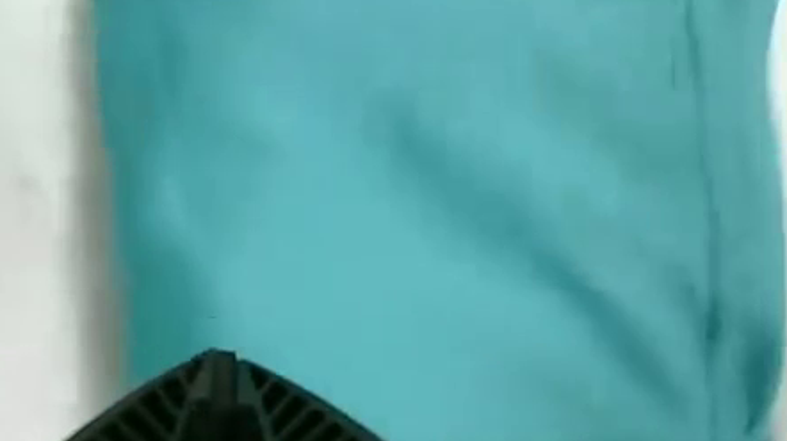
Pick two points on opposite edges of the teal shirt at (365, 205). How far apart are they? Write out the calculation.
Real size ≈ 18.7 cm
Edges: (111, 221), (781, 181)
Size in the image = √((781 - 111)² + (221 - 181)²) = 671 px
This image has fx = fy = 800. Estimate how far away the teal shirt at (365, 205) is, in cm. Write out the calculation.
Distance from the camera = focal length × real size / size in the image = 800 × 18.7 / 671 = 22.3 cm
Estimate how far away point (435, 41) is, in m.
0.215
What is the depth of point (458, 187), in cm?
21.3
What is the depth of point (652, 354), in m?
0.218
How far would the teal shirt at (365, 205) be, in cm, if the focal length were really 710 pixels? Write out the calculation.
Distance from the camera = focal length × real size / size in the image = 710 × 18.7 / 671 = 19.8 cm
